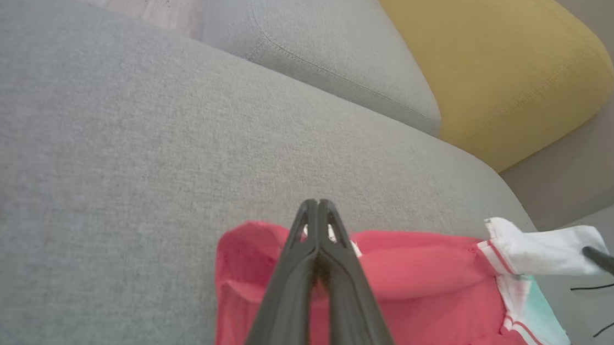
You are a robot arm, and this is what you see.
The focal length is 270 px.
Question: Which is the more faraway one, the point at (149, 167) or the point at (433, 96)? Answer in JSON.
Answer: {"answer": "point at (433, 96)"}

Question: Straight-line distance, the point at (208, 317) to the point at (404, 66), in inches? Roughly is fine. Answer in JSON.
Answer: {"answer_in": 28}

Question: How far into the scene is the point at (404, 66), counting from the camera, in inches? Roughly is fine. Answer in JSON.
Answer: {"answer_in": 27}

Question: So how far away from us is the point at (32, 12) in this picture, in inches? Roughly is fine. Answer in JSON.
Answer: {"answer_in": 8}

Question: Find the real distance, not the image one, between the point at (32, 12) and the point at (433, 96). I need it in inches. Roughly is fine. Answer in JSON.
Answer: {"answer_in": 31}

